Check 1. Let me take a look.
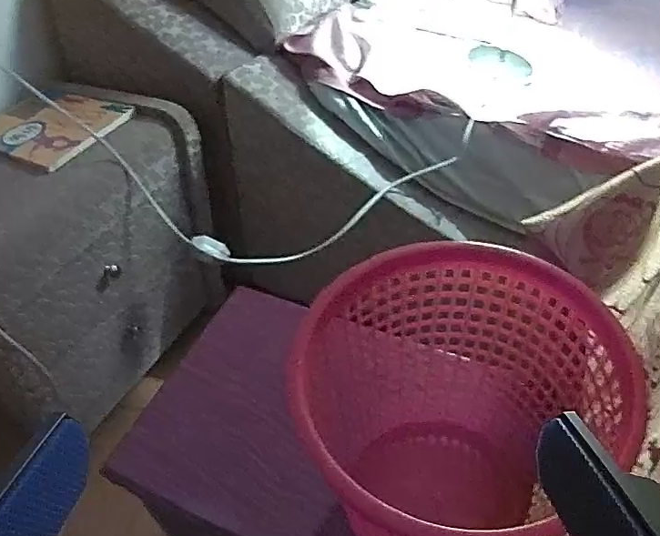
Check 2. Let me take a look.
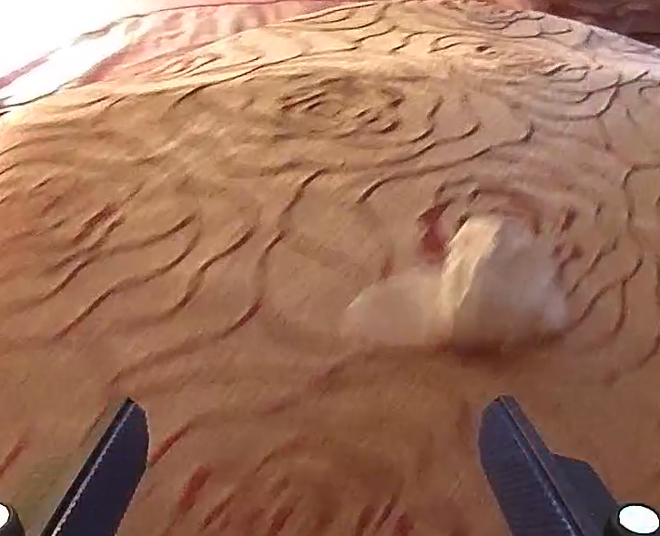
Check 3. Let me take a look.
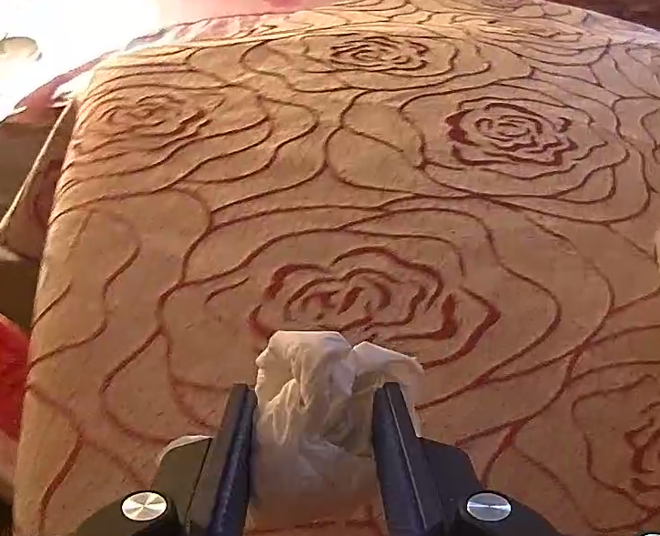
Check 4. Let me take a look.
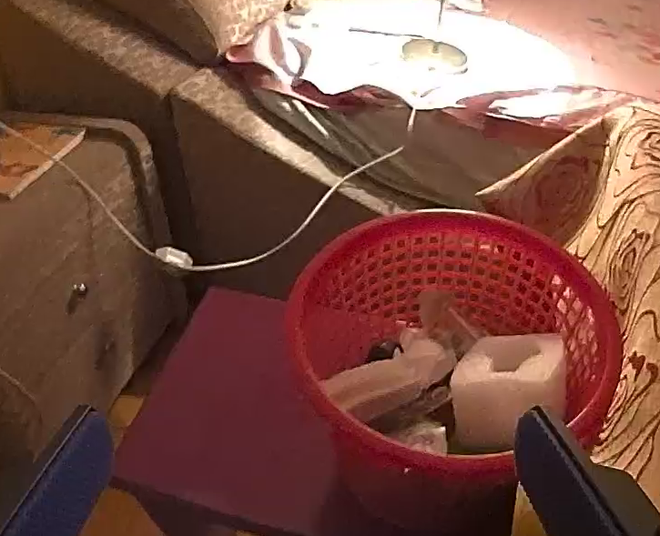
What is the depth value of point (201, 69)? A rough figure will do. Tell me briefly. The camera is 0.86 meters from point (201, 69).
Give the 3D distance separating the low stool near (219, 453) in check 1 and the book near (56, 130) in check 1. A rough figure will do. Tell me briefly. Straight line: 0.59 meters.
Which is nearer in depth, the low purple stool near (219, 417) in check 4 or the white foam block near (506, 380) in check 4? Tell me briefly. It's the white foam block.
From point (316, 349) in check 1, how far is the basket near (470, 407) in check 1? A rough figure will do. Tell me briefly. Close to 0.18 meters.
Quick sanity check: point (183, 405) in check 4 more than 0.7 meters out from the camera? no
